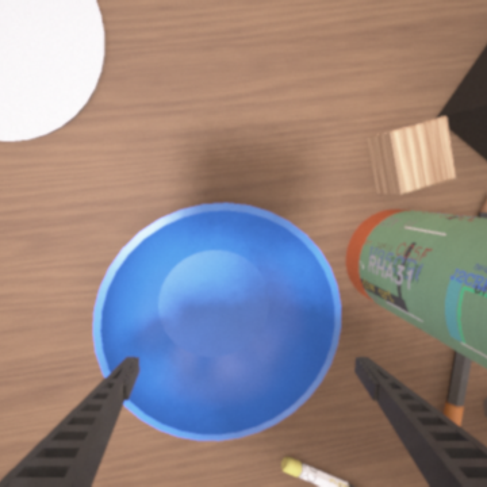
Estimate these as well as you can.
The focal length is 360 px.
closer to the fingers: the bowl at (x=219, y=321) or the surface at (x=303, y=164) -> The bowl at (x=219, y=321).
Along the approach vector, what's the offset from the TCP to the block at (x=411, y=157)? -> Approximately 0.052 metres.
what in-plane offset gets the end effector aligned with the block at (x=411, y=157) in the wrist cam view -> 0.081 metres to the right and 0.078 metres up.
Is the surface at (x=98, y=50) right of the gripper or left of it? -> Left.
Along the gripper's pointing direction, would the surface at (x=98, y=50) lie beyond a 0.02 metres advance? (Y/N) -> Y.
